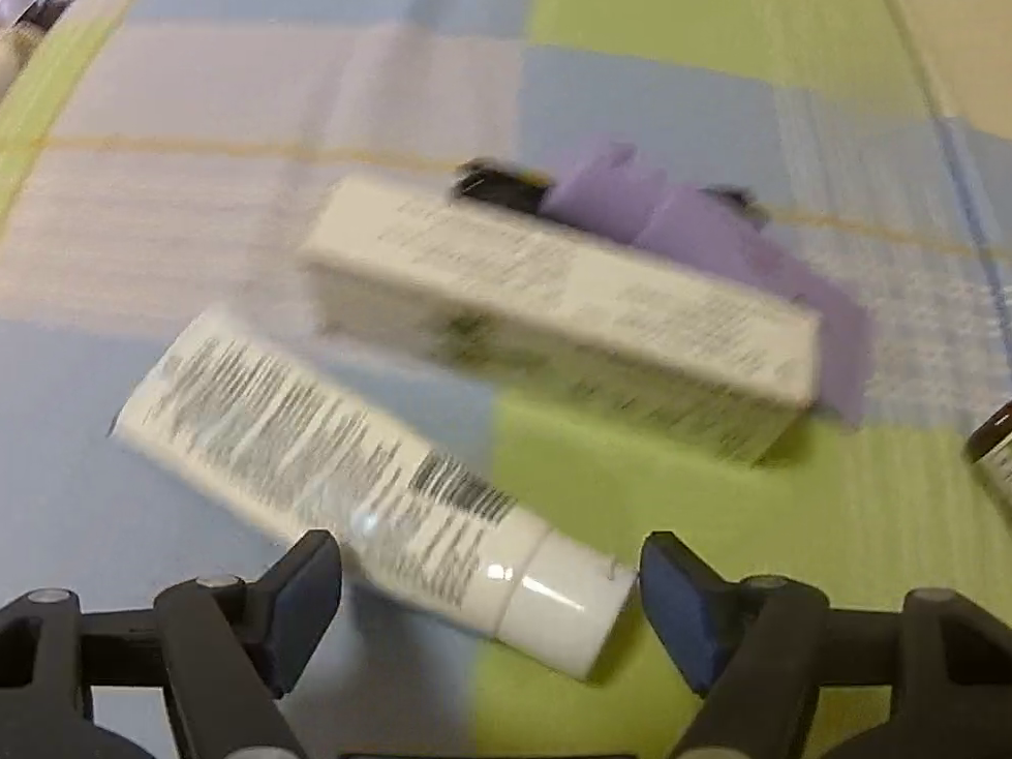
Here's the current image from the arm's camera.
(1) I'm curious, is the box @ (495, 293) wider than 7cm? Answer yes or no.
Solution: No.
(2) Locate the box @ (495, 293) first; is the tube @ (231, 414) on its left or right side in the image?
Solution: left
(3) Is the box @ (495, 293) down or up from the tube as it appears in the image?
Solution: up
